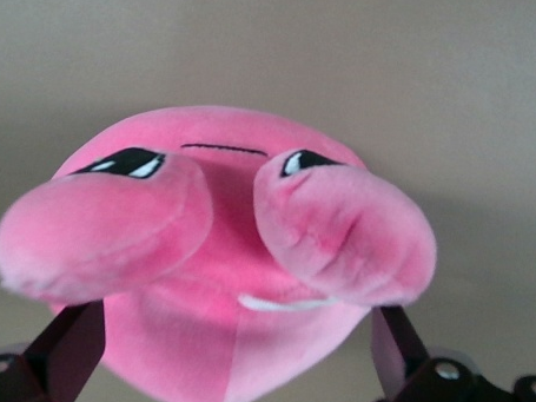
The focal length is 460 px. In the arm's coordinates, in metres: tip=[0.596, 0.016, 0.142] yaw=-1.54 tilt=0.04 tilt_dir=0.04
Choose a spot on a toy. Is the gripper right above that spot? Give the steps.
Toy: at (237, 239)
Where the gripper would land: (247, 268)
Gap right in the picture ≈ -0.005 m
Gap up in the picture ≈ 0.013 m
Picture right, in the arm's axes = (cos(yaw), sin(yaw)) = (cos(-1.54), sin(-1.54)) = (0.031, -1.000)
Picture up, in the arm's axes = (-sin(yaw), cos(yaw)) = (1.000, 0.031)
Move = gap right × picture right + gap up × picture up = -0.005 × (0.031, -1.000) + 0.013 × (1.000, 0.031) = (0.013, 0.005) m
Goal = tip + move = (0.596, 0.016) + (0.013, 0.005) = (0.609, 0.021) m
Distance to move = √(0.013² + 0.005²) = 0.014 m
Lined up (within 0.02 m)? 0.014 < 0.02, so yes
